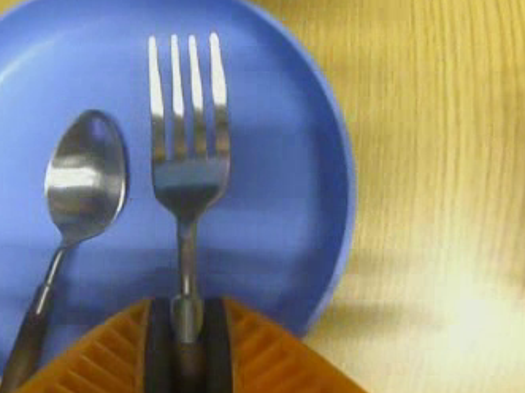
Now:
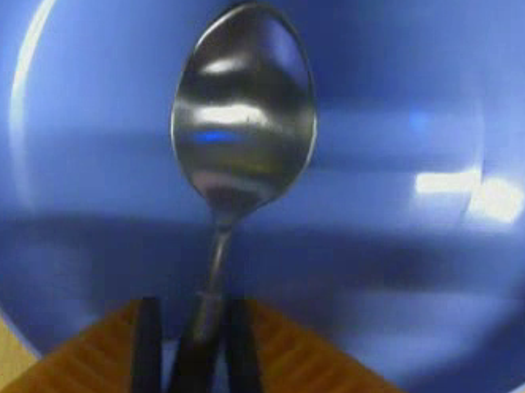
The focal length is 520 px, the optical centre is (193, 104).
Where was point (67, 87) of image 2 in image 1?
out of view
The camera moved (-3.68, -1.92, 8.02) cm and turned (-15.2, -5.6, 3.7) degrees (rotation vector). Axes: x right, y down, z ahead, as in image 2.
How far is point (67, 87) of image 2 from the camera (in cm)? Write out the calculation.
Match in image 1: out of view, so can't triangulate
Estimated depth ≈ 16.7 cm
